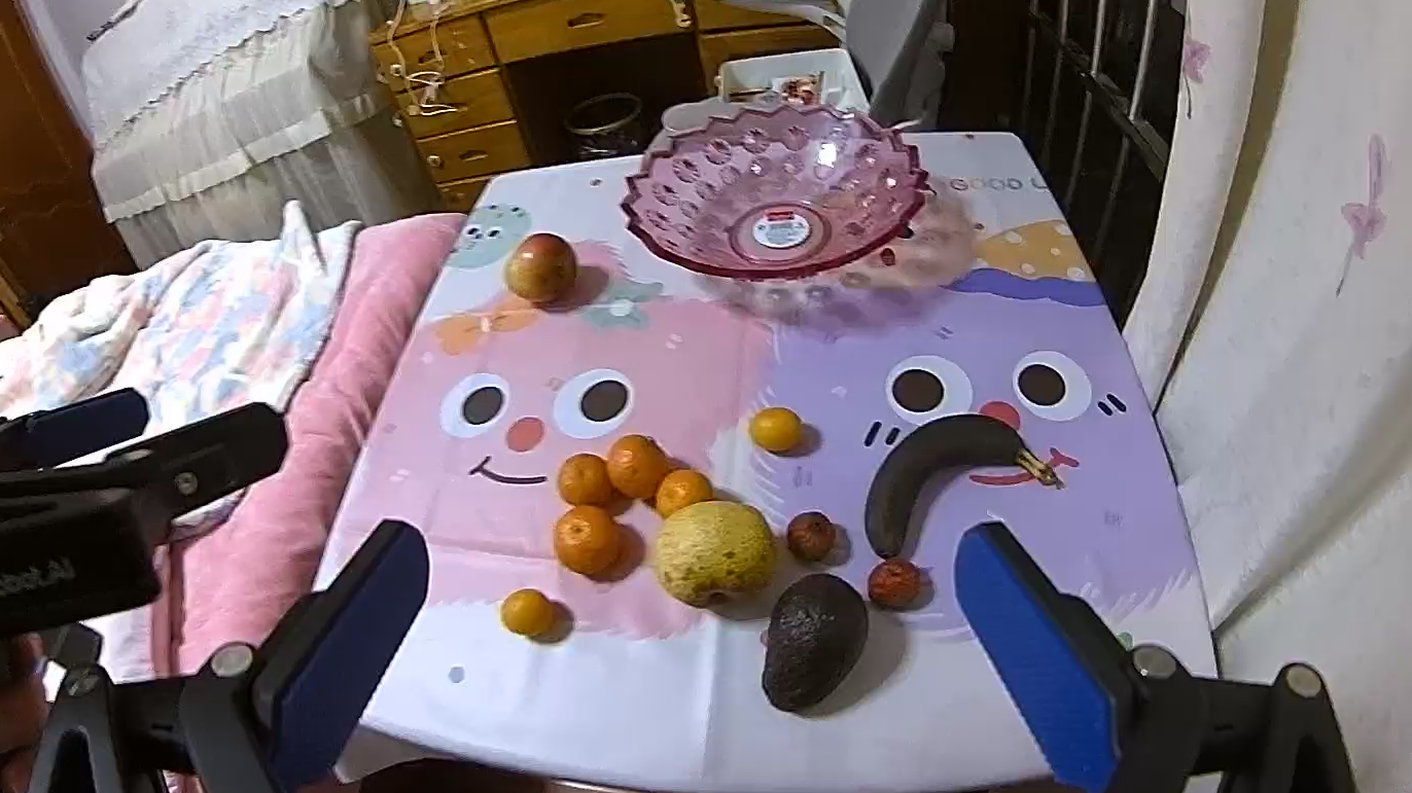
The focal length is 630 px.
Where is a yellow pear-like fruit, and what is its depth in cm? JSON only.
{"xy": [716, 550], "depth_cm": 33.9}
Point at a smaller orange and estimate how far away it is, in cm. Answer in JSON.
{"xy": [528, 612], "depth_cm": 37.0}
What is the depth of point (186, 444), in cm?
10.7
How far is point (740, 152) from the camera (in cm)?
65.0
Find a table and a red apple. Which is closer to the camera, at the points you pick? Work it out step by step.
Table: pixel (1105, 562), depth: about 33.5 cm
Red apple: pixel (541, 267), depth: about 56.4 cm
Comparison: 33.5 < 56.4
Closer: table
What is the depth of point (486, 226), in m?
0.72
